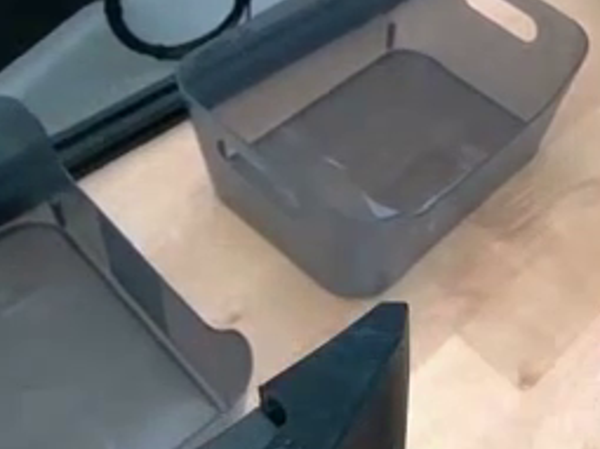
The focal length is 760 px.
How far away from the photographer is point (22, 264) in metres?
0.42

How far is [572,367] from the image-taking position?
1.236 ft

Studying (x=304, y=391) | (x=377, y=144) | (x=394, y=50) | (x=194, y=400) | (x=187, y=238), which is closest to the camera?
(x=304, y=391)

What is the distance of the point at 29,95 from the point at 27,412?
1369 mm

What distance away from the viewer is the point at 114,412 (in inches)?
14.67

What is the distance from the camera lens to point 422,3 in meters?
0.48

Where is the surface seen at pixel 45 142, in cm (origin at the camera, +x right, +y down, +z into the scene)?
(-11.5, -3.8, 38.3)

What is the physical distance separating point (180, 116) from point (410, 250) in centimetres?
16.8

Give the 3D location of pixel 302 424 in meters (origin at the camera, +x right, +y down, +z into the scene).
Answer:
(0.000, 0.019, 0.073)

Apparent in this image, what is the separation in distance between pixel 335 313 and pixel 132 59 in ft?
4.59

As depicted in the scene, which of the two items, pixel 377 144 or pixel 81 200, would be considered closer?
pixel 81 200

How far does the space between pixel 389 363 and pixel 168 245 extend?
0.35m

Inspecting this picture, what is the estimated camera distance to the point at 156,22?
1730mm

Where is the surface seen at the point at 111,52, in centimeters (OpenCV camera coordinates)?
(-38.4, -36.2, 170.9)

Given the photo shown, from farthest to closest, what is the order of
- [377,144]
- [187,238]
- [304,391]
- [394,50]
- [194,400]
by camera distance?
[394,50] > [377,144] > [187,238] > [194,400] > [304,391]

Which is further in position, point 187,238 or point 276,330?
point 187,238

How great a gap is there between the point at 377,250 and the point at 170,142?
0.16m

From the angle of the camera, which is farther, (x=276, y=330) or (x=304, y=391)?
(x=276, y=330)

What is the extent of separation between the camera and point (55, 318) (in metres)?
0.40

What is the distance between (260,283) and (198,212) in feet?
0.19

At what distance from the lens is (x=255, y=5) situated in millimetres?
1828

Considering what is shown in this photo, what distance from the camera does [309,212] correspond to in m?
0.36

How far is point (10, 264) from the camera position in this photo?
0.42 metres
